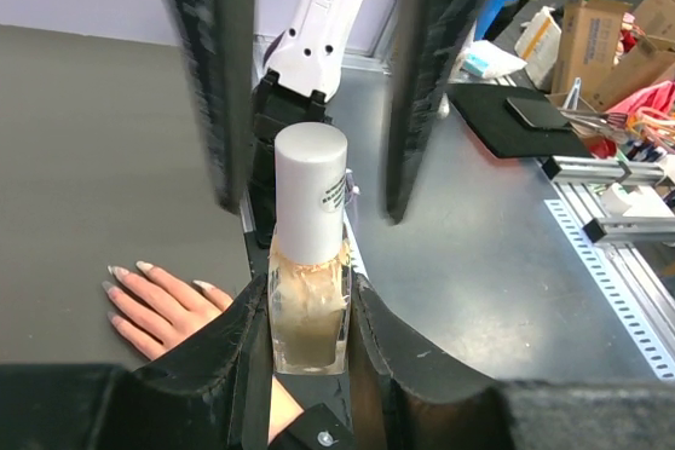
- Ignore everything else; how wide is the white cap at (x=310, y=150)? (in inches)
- 0.6 in.
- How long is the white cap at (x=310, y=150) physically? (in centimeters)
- 3.3 cm.
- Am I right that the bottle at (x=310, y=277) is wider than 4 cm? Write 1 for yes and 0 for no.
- 0
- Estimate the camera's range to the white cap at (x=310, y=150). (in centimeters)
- 9.5 cm.
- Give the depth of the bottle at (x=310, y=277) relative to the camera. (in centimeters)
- 11.3 cm.
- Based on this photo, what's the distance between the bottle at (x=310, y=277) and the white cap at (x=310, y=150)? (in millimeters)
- 33 mm.
